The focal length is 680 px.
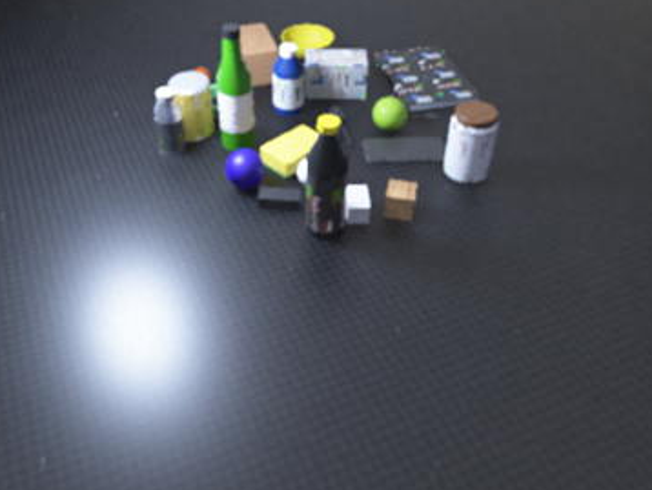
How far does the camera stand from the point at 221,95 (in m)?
1.162

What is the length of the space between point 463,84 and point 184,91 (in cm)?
58.1

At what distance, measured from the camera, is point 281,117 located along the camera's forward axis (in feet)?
4.321

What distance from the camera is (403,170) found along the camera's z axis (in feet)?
3.946

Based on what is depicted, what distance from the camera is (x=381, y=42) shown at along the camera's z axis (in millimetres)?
1555

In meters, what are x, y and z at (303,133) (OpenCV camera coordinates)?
(-0.041, -0.202, 1.214)

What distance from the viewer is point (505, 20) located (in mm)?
1652

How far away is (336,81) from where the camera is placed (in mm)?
1344

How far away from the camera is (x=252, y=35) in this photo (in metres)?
1.407

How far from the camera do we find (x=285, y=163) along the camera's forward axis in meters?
1.151

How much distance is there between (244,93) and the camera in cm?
115.6

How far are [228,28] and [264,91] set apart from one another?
11.75 inches

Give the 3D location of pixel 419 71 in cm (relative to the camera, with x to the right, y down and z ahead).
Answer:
(20.0, -37.0, 143.1)

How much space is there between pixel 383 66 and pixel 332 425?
866 millimetres

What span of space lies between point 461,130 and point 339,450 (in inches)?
22.12

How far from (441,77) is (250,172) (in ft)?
1.747

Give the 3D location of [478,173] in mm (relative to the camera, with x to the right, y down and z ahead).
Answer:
(259, -123, 1163)
